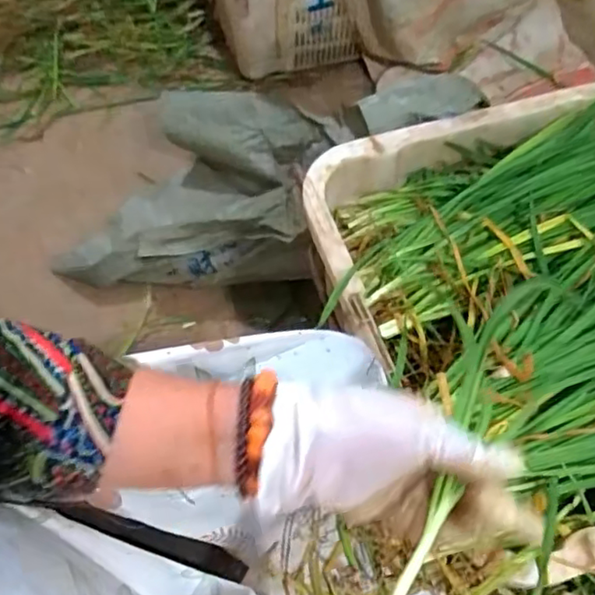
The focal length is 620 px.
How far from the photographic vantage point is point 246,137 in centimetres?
109.5

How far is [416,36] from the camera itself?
126.1 cm

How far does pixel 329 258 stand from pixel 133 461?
365mm

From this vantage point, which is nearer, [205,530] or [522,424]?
[205,530]

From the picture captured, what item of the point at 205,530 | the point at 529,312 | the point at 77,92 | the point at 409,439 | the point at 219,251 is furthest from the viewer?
the point at 77,92

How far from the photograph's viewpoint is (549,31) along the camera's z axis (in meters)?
1.448

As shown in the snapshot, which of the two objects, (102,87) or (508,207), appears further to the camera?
(102,87)

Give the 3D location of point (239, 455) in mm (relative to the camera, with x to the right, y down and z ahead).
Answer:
(-28, 79, 298)

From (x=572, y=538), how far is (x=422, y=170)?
43.6 cm

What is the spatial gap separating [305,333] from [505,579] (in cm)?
24.9

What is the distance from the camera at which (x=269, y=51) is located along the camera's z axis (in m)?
1.292

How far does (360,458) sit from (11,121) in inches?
48.32

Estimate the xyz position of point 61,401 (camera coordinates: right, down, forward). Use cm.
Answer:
(-10.9, 5.0, 29.2)

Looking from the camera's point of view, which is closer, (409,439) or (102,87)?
(409,439)

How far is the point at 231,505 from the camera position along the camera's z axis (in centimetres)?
44.4

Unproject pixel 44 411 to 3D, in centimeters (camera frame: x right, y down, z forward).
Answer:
(-11.6, 5.4, 29.0)

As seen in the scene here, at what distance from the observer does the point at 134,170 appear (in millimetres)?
1216

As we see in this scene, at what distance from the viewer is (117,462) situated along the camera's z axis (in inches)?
11.66

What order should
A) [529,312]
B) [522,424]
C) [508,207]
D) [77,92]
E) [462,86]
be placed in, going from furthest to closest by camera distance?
[77,92]
[462,86]
[508,207]
[529,312]
[522,424]

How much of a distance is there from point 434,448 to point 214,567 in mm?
243

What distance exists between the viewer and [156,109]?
125.9 centimetres

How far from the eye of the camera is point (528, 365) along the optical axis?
0.549m

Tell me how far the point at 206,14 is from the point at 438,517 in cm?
138.7
